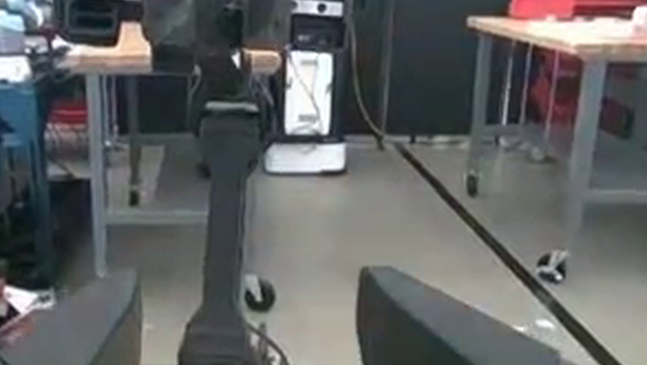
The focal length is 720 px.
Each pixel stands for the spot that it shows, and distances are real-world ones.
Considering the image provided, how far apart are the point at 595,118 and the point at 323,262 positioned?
1.241 metres

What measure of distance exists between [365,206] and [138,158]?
4.257ft

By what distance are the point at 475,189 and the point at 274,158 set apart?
3.841 ft

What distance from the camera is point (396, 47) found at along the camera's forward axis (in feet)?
15.431

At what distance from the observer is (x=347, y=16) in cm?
48.0

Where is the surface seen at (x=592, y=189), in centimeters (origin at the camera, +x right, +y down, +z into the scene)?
(105.9, 2.5, 315.5)

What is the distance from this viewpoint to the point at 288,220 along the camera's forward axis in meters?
3.753

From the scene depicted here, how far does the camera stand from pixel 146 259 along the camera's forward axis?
306.2cm

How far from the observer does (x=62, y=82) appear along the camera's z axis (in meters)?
2.742

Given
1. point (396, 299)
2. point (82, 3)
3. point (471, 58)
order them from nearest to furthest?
point (396, 299)
point (82, 3)
point (471, 58)

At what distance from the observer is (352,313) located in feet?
9.292

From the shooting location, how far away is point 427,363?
8.7 cm

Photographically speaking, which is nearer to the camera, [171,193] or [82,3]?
[82,3]

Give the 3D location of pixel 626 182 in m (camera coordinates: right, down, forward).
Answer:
(1.238, -0.002, 3.304)

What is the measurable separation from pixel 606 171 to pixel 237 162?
2964mm

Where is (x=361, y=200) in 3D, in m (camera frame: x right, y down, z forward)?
(0.185, 0.097, 4.093)

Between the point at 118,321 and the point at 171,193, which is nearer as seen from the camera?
the point at 118,321

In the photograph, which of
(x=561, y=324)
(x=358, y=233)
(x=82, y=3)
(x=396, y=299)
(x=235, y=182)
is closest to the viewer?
(x=396, y=299)

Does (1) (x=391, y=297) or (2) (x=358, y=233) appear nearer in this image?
(1) (x=391, y=297)

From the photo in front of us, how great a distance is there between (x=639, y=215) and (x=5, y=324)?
317.8cm

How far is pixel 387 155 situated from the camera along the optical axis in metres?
4.939

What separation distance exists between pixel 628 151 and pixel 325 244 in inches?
59.21

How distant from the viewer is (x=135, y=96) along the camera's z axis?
3.331 metres
